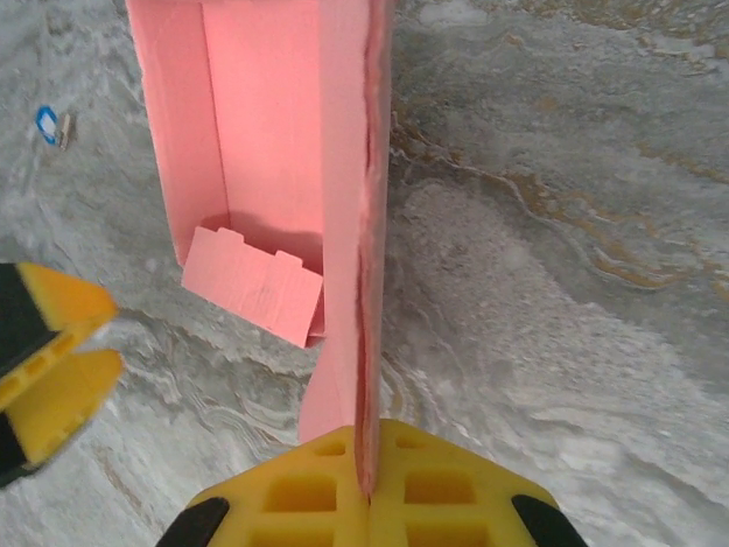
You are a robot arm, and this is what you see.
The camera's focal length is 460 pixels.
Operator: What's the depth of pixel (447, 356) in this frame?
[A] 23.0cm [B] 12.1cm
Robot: A
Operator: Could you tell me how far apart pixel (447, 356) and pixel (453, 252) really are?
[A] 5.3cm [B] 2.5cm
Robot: A
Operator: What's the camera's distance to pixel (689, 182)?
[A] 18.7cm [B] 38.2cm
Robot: A
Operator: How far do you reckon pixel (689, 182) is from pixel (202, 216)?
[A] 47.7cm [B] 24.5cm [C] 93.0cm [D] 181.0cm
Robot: B
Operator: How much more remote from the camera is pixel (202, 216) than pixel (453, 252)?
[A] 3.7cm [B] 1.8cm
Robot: A
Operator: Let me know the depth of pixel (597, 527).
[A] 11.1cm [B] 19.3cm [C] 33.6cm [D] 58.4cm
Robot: B
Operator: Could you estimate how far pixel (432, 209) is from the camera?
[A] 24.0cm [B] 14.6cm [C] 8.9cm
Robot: A
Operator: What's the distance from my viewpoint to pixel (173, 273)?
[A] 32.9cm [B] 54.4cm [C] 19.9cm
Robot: A
